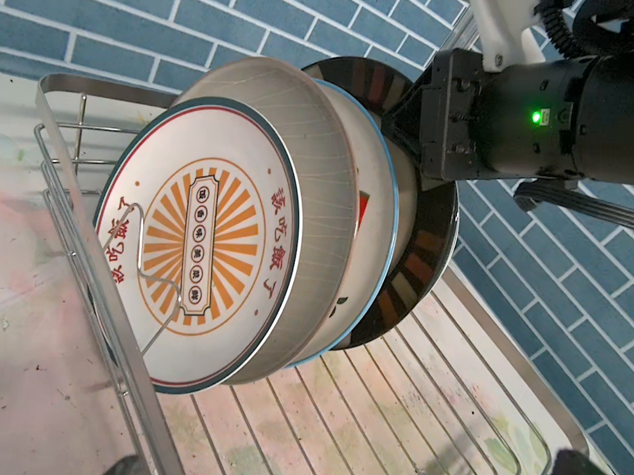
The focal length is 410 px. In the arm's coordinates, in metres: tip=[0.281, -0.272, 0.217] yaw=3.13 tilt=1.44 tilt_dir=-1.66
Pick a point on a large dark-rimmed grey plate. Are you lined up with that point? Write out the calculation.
Large dark-rimmed grey plate: at (425, 263)
Where the gripper would land if lowered vertically: below the image
Offset right in the image ≈ 0.103 m
Offset up in the image ≈ 0.185 m
Image right, in the arm's axes = (cos(yaw), sin(yaw)) = (cos(3.13), sin(3.13)) = (-1.000, 0.012)
Image up, in the arm's axes = (-sin(yaw), cos(yaw)) = (-0.012, -1.000)
Move = offset right × image right + offset up × image up = 0.103 × (-1.000, 0.012) + 0.185 × (-0.012, -1.000) = (-0.105, -0.184) m
Goal = tip + move = (0.281, -0.272) + (-0.105, -0.184) = (0.176, -0.456) m
Length of the move = √((-0.105)² + (-0.184)²) = 0.212 m
Lined up (within 0.02 m)? 0.212 ≥ 0.02, so no
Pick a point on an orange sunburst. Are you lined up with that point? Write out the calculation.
Orange sunburst: at (220, 245)
Where the gripper would land if lowered vertically: below the image
Offset right in the image ≈ -0.031 m
Offset up in the image ≈ 0.170 m
Image right, in the arm's axes = (cos(yaw), sin(yaw)) = (cos(3.13), sin(3.13)) = (-1.000, 0.012)
Image up, in the arm's axes = (-sin(yaw), cos(yaw)) = (-0.012, -1.000)
Move = offset right × image right + offset up × image up = -0.031 × (-1.000, 0.012) + 0.170 × (-0.012, -1.000) = (0.029, -0.170) m
Goal = tip + move = (0.281, -0.272) + (0.029, -0.170) = (0.310, -0.442) m
Length of the move = √(0.029² + (-0.170)²) = 0.172 m
Lined up (within 0.02 m)? 0.172 ≥ 0.02, so no
